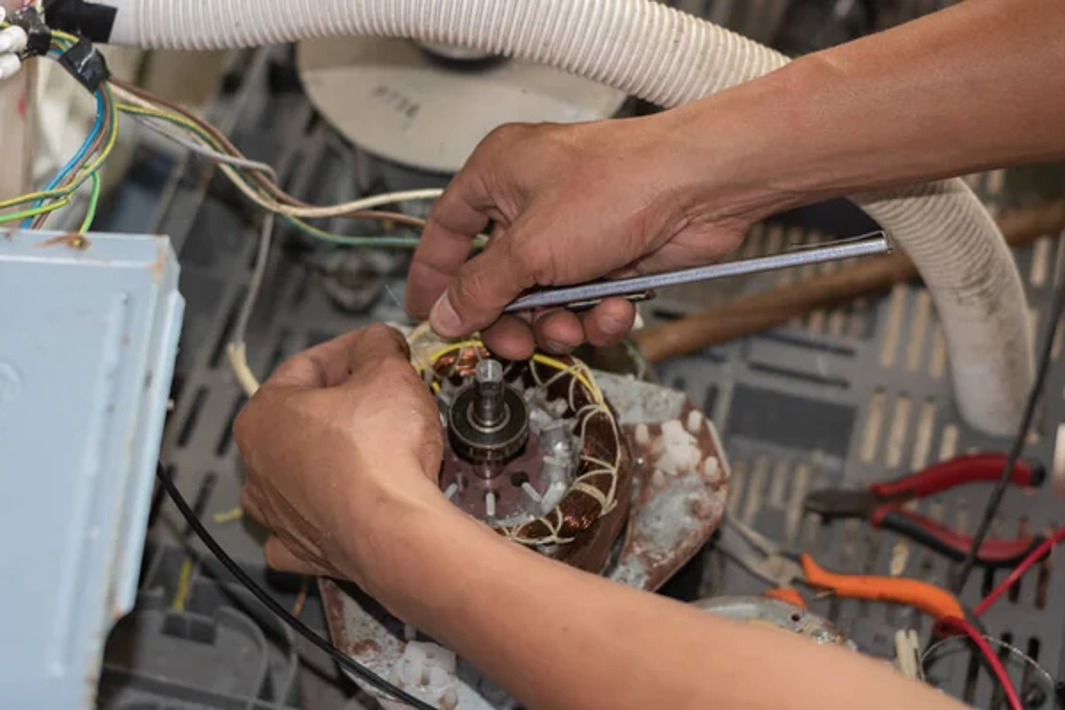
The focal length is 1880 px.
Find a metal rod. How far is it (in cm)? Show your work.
Location: (700, 272)
Edge pixels: (504, 311), (888, 244)
Size in pixels = √((888 − 504)² + (311 − 244)²) = 390 px
Actual size ≈ 19.8 cm
Depth = focal length × actual size ÷ size in pixels = 1880 × 19.8 ÷ 390 = 95.4 cm
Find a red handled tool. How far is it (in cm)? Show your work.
Location: (923, 487)
Edge pixels: (804, 503), (1042, 538)
Size in pixels = √((1042 − 804)² + (538 − 503)²) = 241 px
Actual size ≈ 14.1 cm
Depth = focal length × actual size ÷ size in pixels = 1880 × 14.1 ÷ 241 = 110.0 cm
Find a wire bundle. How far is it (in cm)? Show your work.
Location: (265, 176)
Edge pixels: (116, 94), (414, 244)
Size in pixels = √((414 − 116)² + (244 − 94)²) = 334 px
Actual size ≈ 18.9 cm
Depth = focal length × actual size ÷ size in pixels = 1880 × 18.9 ÷ 334 = 106.4 cm
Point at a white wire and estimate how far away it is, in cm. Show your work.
Location: (279, 205)
Edge pixels: (112, 87), (435, 197)
Size in pixels = √((435 − 112)² + (197 − 87)²) = 341 px
Actual size ≈ 19.2 cm
Depth = focal length × actual size ÷ size in pixels = 1880 × 19.2 ÷ 341 = 105.9 cm
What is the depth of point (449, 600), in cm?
81.1
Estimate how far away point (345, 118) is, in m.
1.167
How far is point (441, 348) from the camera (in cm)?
101.1
